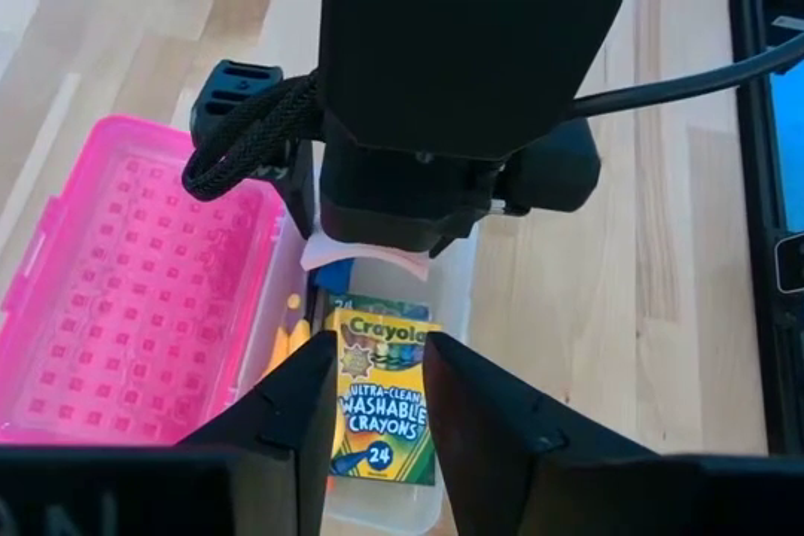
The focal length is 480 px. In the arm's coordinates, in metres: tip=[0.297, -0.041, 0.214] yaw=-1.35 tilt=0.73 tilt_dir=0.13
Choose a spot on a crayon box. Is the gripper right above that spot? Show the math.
Crayon box: at (381, 402)
Going straight down, the gripper lands at: (326, 425)
Gap right in the image ≈ 0.030 m
Gap up in the image ≈ 0.011 m
Image right, in the arm's axes = (cos(yaw), sin(yaw)) = (cos(-1.35), sin(-1.35)) = (0.219, -0.976)
Image up, in the arm's axes = (-sin(yaw), cos(yaw)) = (0.976, 0.219)
Move = gap right × image right + gap up × image up = 0.030 × (0.219, -0.976) + 0.011 × (0.976, 0.219) = (0.017, -0.027) m
New position = tip + move = (0.297, -0.041) + (0.017, -0.027) = (0.314, -0.068) m
Distance to move = √(0.017² + (-0.027)²) = 0.032 m
Lined up (within 0.02 m)? 0.032 ≥ 0.02, so no
